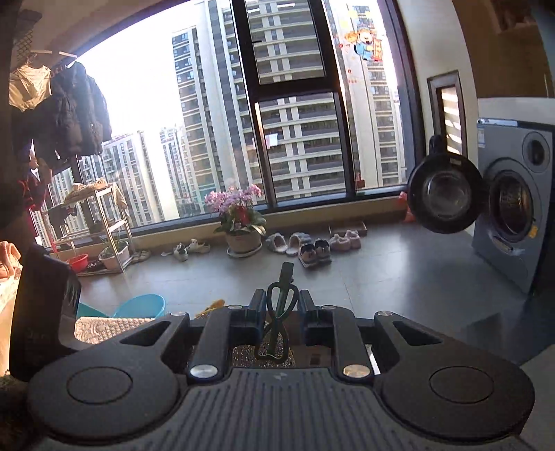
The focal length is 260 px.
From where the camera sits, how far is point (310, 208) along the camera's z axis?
6.597 feet

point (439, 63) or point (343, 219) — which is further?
point (343, 219)

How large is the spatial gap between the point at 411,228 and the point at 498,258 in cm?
78.3

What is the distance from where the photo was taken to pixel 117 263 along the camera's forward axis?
1.926m

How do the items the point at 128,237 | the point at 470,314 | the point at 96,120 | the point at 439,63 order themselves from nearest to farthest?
the point at 470,314, the point at 439,63, the point at 96,120, the point at 128,237

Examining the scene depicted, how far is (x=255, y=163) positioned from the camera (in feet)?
6.677

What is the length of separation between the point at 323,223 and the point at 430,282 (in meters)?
1.020

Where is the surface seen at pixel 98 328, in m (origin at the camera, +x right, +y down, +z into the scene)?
(-0.384, 0.197, 0.416)

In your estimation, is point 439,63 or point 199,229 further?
point 199,229

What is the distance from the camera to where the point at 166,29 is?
5.011ft

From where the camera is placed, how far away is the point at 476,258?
3.978 feet

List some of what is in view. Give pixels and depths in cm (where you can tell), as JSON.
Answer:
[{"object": "flower pot", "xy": [243, 239], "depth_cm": 183.5}, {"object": "green clip", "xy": [279, 305]}]

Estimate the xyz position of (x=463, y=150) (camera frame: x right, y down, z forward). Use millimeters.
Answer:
(1151, -531, 1275)

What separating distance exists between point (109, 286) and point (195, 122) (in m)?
1.529

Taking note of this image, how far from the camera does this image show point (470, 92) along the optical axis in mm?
1018

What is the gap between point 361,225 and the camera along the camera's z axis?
1915 mm

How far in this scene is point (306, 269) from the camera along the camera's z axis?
155.7 centimetres

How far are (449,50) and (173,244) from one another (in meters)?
2.592
